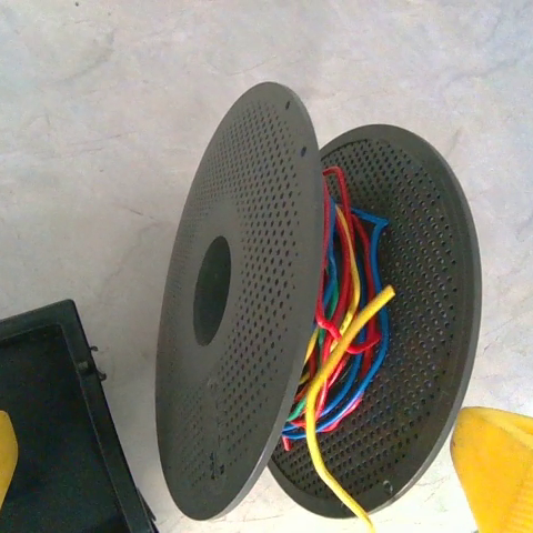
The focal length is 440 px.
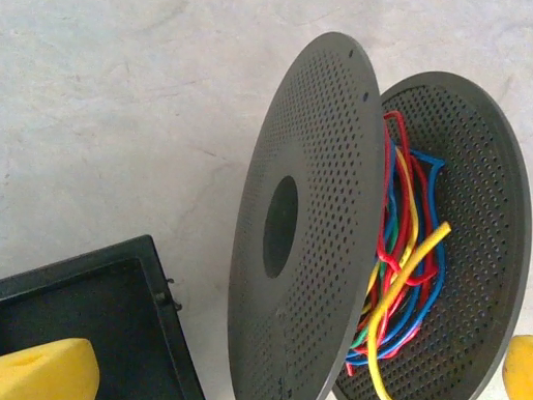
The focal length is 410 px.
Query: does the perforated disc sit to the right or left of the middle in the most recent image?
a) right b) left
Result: a)
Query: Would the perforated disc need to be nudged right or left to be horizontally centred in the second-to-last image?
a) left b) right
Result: a)
